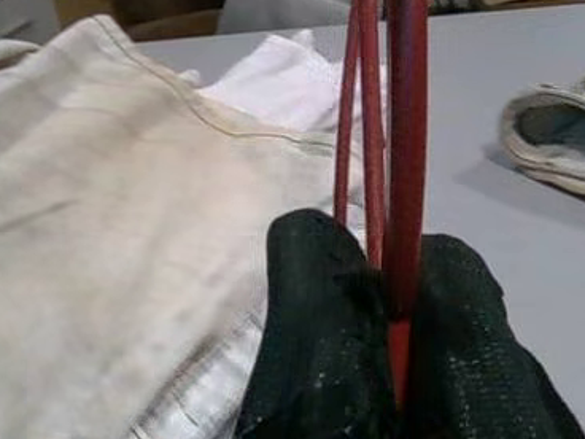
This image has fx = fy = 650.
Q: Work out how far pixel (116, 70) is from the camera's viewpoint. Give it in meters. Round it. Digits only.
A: 0.43
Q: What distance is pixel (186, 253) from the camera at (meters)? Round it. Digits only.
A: 0.30
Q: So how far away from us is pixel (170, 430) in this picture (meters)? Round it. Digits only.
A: 0.24
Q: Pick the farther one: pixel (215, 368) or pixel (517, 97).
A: pixel (517, 97)
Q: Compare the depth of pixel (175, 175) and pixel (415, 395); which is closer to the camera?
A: pixel (415, 395)
